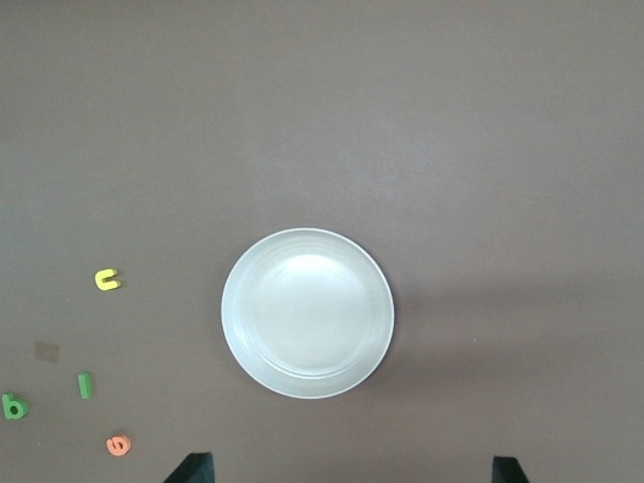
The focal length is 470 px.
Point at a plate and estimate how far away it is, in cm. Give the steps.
Position in the image: (307, 301)
Edge pixels: (246, 252), (369, 374)
Apparent span = √((369 − 246)² + (374 − 252)²) = 173 px
Real span ≈ 19.8 cm
Depth = focal length × real span / apparent span = 470 × 19.8 / 173 = 53.8 cm
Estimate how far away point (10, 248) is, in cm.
56.5
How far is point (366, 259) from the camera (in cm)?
53.3
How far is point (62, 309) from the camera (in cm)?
57.4
